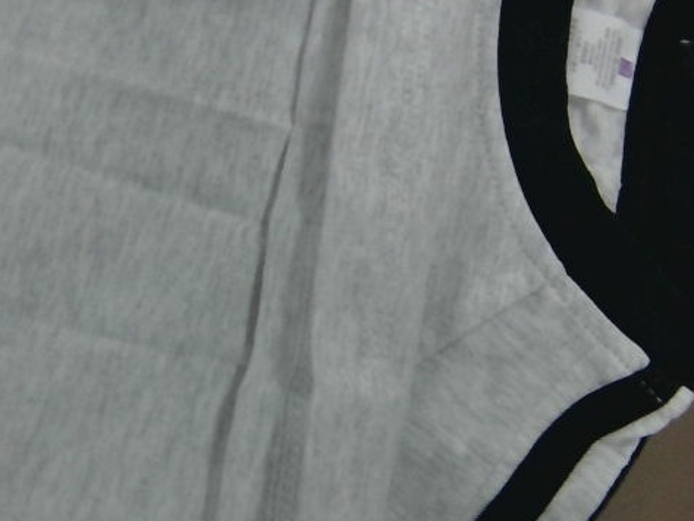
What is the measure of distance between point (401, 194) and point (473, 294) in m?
0.03

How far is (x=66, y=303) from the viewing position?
0.17m

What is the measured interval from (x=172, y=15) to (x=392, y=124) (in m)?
0.07

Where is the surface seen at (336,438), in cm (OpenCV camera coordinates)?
(-0.3, 4.6, 17.8)

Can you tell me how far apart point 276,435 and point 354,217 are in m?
0.06

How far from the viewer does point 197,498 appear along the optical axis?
17.2 cm

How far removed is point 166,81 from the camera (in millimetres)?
181

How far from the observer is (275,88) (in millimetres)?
186

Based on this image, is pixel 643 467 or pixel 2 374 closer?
pixel 2 374

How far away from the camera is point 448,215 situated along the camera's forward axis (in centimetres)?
18.9

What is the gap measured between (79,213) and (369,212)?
0.249ft

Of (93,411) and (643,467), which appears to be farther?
(643,467)

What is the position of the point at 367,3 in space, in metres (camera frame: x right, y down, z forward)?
(0.006, -0.072, 0.191)

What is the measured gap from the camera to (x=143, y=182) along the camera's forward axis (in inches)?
7.04

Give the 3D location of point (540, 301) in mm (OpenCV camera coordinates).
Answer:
(53, 11, 188)

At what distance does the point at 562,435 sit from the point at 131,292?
12.1 centimetres

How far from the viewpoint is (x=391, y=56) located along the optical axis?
0.19 meters

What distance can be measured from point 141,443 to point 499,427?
9.3cm

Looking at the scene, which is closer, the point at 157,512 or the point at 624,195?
the point at 157,512

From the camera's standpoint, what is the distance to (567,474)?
0.18 metres

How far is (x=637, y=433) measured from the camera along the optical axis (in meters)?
0.18
